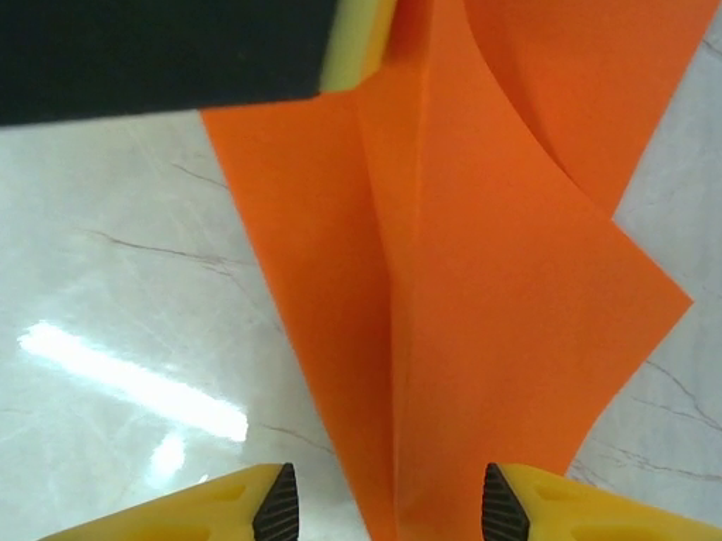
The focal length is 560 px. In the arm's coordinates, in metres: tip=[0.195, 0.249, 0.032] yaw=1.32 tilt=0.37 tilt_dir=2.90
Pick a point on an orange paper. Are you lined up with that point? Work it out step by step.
Orange paper: pixel (468, 306)
Spot straight below the gripper: (391, 443)
Offset right in the picture ≈ 0.015 m
Offset up in the picture ≈ 0.029 m
Picture right, in the arm's axes = (cos(yaw), sin(yaw)) = (cos(1.32), sin(1.32)) = (0.248, 0.969)
Picture up, in the arm's axes = (-sin(yaw), cos(yaw)) = (-0.969, 0.248)
Move = offset right * picture right + offset up * picture up = 0.015 * (0.248, 0.969) + 0.029 * (-0.969, 0.248) = (-0.024, 0.022) m
Target = tip + move = (0.195, 0.249) + (-0.024, 0.022) = (0.171, 0.271) m
Length of the move = sqrt((-0.024)^2 + 0.022^2) = 0.033 m
Lined up (within 0.02 m)? 0.033 >= 0.02, so no
